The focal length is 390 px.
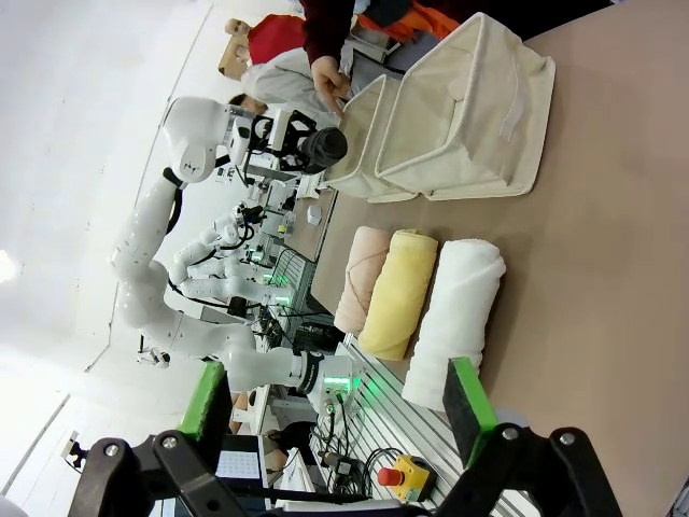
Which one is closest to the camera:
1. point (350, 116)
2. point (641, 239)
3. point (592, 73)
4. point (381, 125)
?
point (641, 239)

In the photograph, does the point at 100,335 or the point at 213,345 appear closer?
the point at 213,345

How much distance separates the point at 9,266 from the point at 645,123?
566.1 cm

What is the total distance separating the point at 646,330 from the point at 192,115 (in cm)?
79.1

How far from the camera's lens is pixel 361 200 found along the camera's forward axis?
1.066m

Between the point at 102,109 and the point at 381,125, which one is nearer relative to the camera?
the point at 381,125

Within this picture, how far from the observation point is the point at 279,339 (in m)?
2.213

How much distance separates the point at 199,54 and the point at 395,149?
4374 mm

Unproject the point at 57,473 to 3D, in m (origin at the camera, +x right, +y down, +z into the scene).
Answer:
(-2.319, 1.665, 2.199)

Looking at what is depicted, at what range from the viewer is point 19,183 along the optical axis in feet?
11.536

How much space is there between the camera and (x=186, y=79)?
3.981 meters

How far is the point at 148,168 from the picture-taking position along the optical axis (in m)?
4.261

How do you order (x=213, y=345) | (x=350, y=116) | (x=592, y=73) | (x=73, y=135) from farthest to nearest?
(x=73, y=135)
(x=213, y=345)
(x=350, y=116)
(x=592, y=73)

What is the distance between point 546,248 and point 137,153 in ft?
15.734

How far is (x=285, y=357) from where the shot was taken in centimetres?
108.6

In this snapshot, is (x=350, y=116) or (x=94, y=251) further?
(x=94, y=251)

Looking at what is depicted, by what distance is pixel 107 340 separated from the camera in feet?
14.569

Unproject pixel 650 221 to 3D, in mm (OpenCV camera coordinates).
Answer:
(289, -43, 289)

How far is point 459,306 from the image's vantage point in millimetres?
438

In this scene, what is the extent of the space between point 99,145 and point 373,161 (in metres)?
4.536

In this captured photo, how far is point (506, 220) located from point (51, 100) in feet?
16.919

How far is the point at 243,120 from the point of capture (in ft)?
2.334

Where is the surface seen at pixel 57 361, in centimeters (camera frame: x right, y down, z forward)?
(-347.2, 114.4, 370.6)
